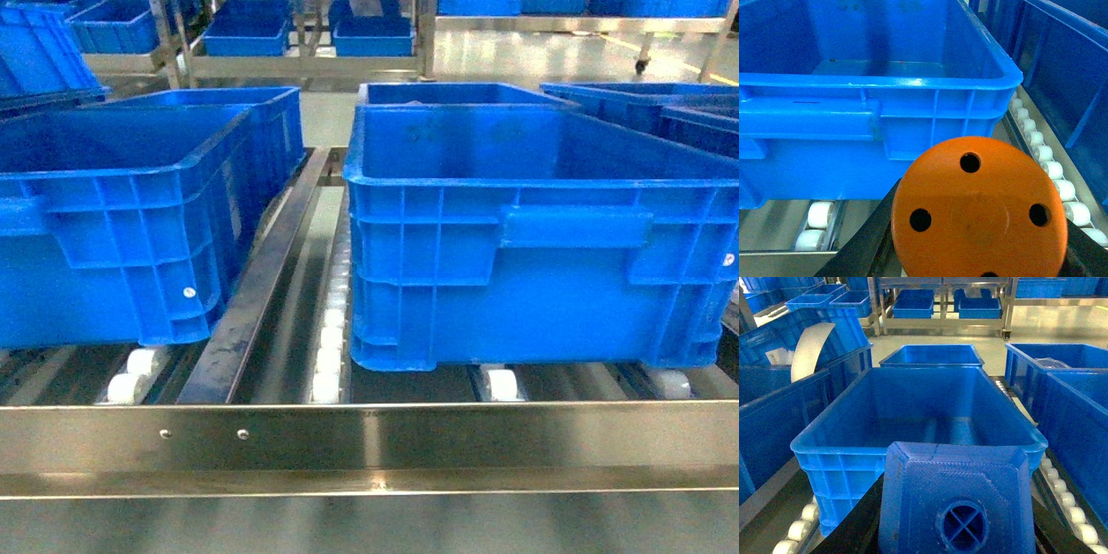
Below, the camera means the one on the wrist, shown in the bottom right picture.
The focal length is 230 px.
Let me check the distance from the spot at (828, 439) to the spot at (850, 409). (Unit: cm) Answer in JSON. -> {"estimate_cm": 11.7}
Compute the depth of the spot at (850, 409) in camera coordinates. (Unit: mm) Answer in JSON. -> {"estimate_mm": 475}
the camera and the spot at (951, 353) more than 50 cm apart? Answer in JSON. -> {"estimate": true}
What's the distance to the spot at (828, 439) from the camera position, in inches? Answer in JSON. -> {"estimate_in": 14.6}
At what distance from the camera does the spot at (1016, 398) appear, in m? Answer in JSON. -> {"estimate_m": 0.889}
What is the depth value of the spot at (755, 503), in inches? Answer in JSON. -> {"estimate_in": 15.5}
